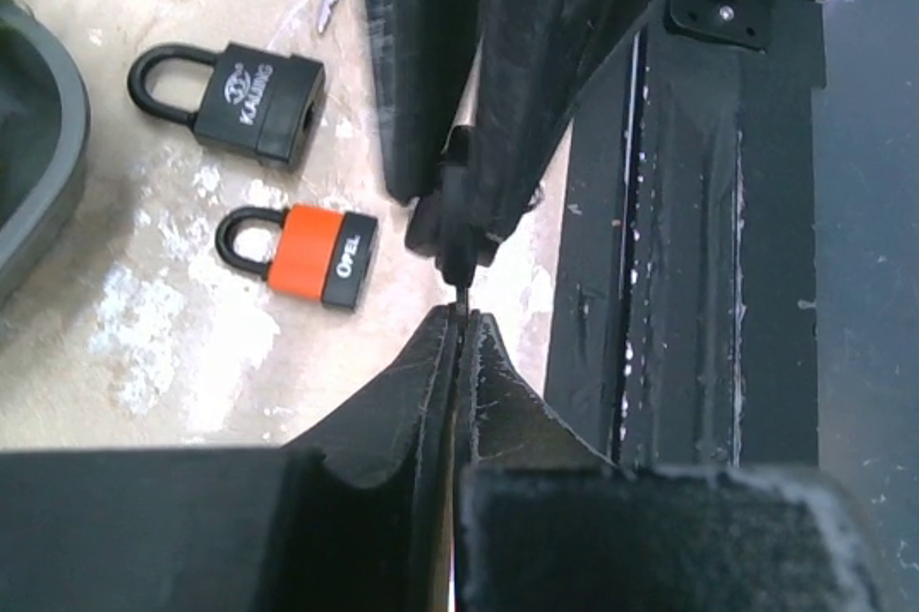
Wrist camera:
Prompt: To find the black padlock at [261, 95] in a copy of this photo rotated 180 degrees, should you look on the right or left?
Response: right

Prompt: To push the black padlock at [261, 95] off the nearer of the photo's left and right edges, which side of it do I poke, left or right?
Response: right

